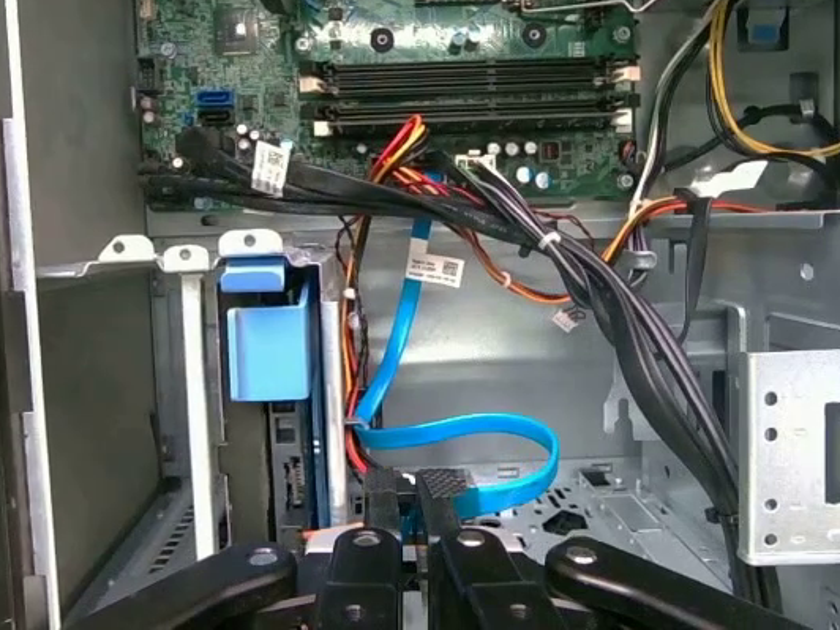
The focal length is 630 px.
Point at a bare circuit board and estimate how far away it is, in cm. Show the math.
Location: (397, 29)
Opposite edges: (138, 37), (633, 37)
Span in the image = 633 − 138 = 495 px
Physical span ≈ 24.3 cm
Depth = focal length × physical span / span in the image = 630 × 24.3 / 495 = 30.9 cm
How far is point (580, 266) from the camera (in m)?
0.248
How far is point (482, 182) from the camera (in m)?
0.269
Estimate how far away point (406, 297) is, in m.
0.277
